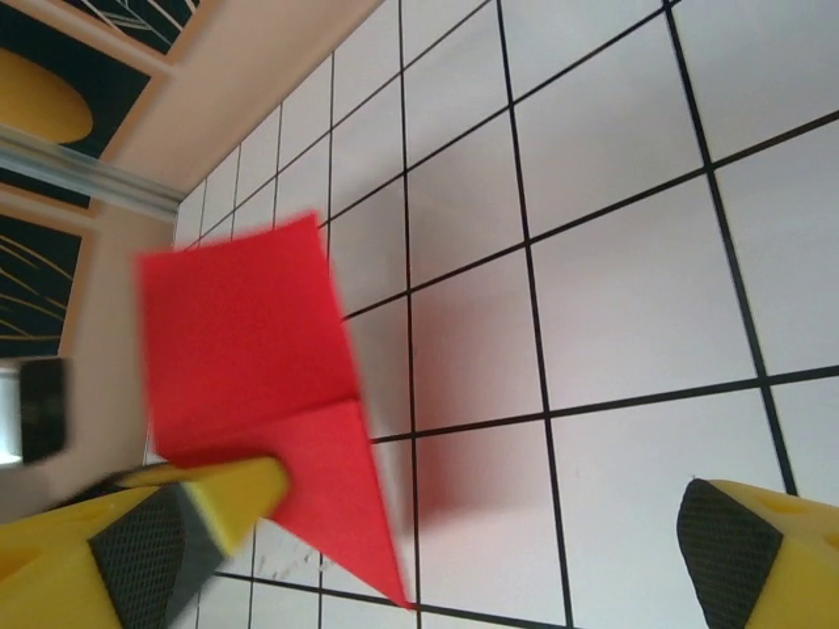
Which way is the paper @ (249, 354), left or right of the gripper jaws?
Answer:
Left
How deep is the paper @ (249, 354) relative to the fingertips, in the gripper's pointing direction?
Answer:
About 13.6 cm
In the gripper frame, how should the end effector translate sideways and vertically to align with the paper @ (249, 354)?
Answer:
Left by 8.0 cm, down by 4.7 cm
